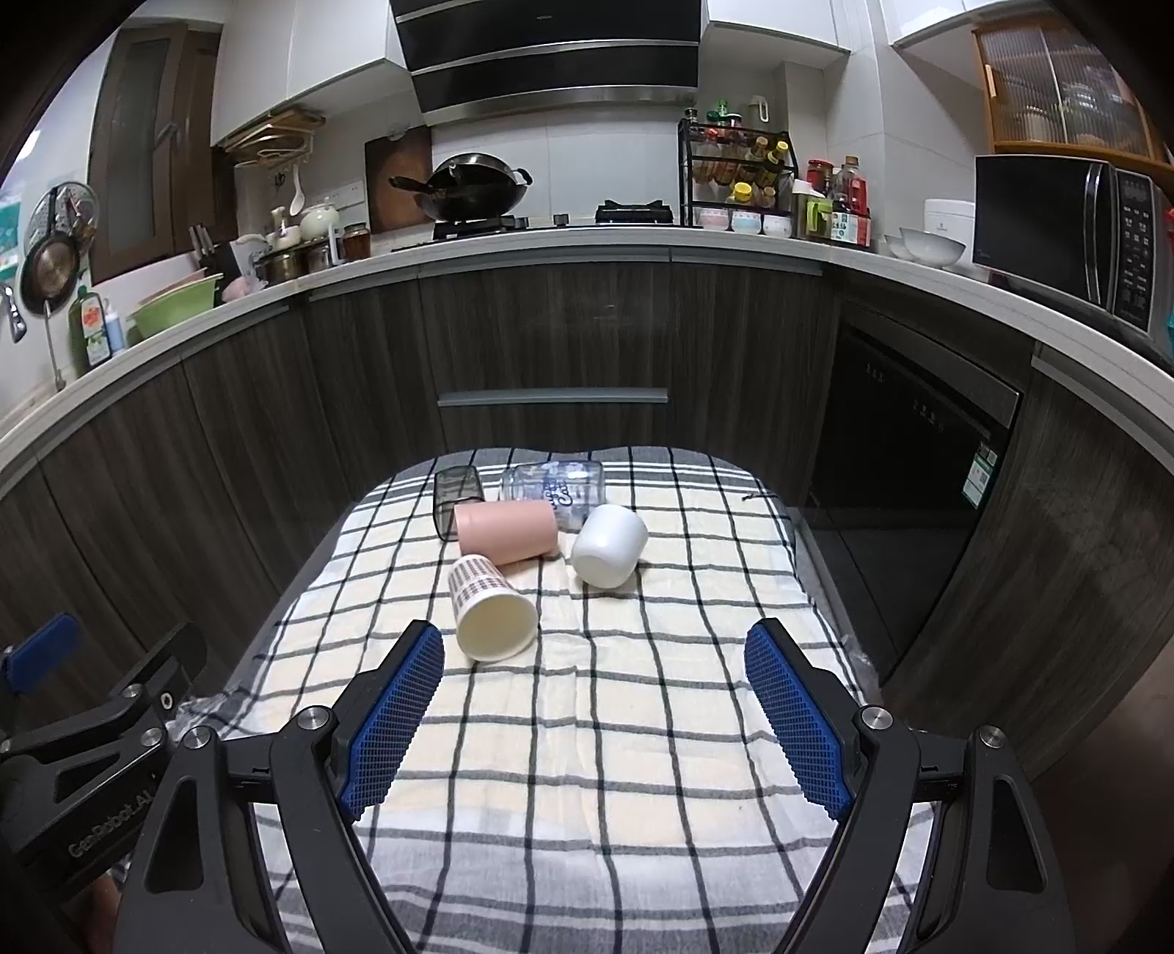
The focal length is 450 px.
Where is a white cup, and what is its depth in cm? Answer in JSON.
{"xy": [610, 545], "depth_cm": 42.8}
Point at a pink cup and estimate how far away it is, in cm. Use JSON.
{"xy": [507, 530], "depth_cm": 46.0}
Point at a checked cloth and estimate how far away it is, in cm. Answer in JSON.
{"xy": [624, 734], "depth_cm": 31.8}
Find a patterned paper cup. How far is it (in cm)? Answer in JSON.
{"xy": [490, 610], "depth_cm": 36.0}
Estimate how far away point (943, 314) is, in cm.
47.6
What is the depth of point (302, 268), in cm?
124.7
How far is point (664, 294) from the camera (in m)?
0.919
